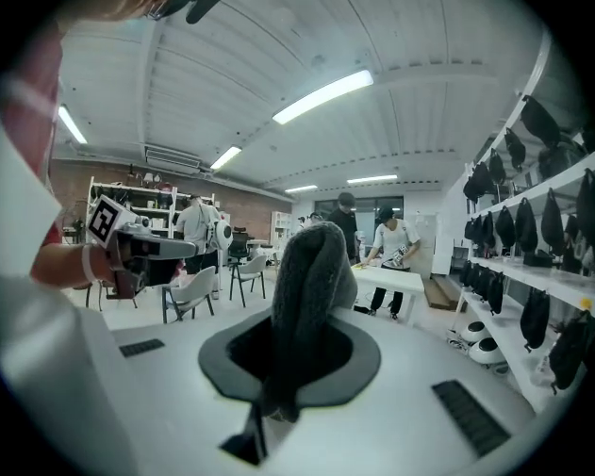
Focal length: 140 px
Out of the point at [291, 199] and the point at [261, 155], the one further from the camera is the point at [291, 199].
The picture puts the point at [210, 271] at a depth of 1.14 m.
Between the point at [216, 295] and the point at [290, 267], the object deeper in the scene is the point at [216, 295].
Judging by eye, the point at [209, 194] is 3.80 m from the camera.
